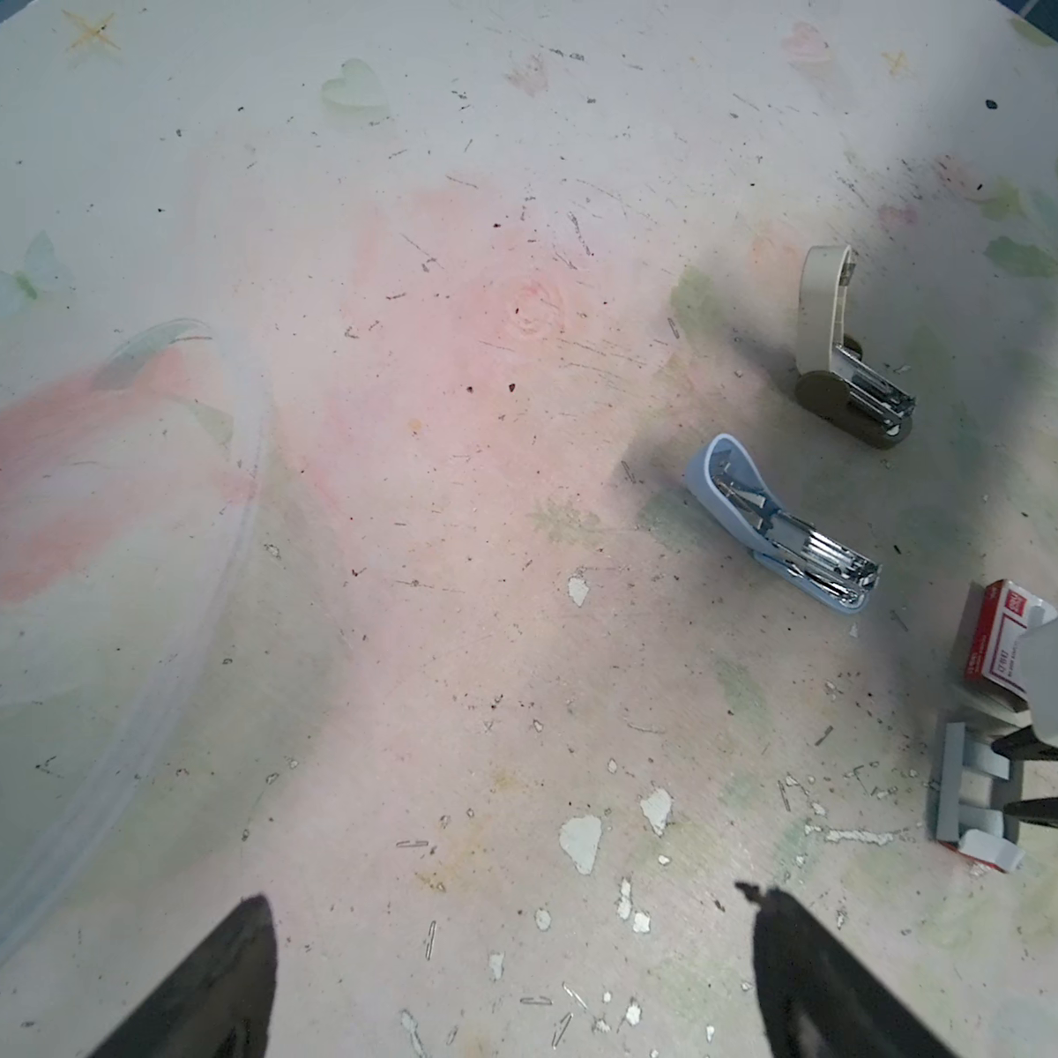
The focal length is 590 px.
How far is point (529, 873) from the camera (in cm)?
24.1
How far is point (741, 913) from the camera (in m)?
0.249
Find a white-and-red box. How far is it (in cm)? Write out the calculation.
Location: (1012, 611)
Edges: (991, 691), (1025, 588)
Span in the image = √((1025 - 991)² + (691 - 588)²) = 108 px
Real span ≈ 5.4 cm
Depth = focal length · real span / span in the image = 590 · 5.4 / 108 = 29.5 cm
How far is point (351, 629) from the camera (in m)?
0.255
